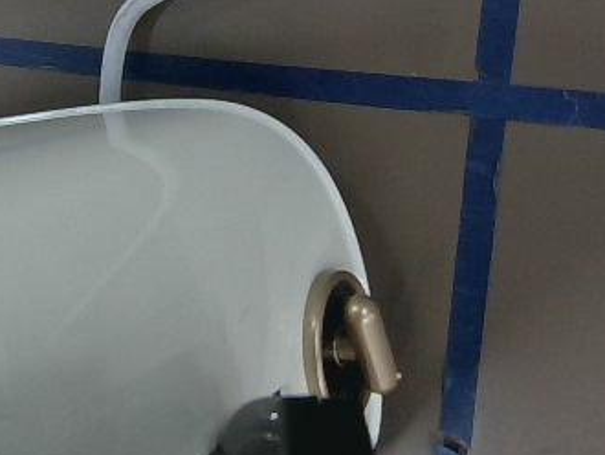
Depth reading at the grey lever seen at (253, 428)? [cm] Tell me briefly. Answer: Maybe 17.5 cm.
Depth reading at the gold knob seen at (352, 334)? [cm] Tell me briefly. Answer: Maybe 21.5 cm.
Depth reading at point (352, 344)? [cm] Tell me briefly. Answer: Maybe 21.6 cm.
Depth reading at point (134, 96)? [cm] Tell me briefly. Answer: Maybe 27.7 cm.
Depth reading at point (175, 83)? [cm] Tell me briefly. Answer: Maybe 27.1 cm.
